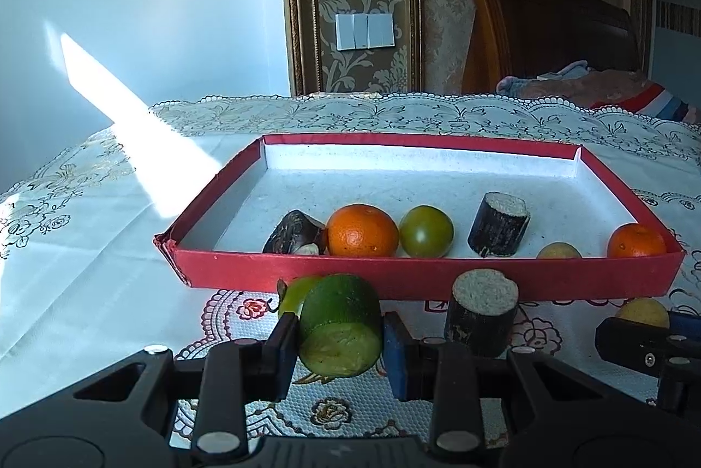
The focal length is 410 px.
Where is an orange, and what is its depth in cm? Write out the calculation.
Pixel: (360, 231)
Opposite edges: (327, 230), (397, 230)
Apparent size = 397 − 327 = 70 px
True size ≈ 4.0 cm
Depth = focal length × true size / apparent size = 410 × 4.0 / 70 = 23.4 cm
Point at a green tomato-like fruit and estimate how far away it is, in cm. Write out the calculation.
Pixel: (426, 229)
Opposite edges: (399, 231), (453, 231)
Apparent size = 453 − 399 = 54 px
True size ≈ 3.3 cm
Depth = focal length × true size / apparent size = 410 × 3.3 / 54 = 25.1 cm
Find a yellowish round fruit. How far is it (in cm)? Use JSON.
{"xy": [645, 310], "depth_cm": 13.9}
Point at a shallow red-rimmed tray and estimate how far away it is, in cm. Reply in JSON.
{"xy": [575, 199], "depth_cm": 31.5}
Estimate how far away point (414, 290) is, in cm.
21.4
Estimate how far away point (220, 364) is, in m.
0.090
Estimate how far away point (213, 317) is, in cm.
21.6
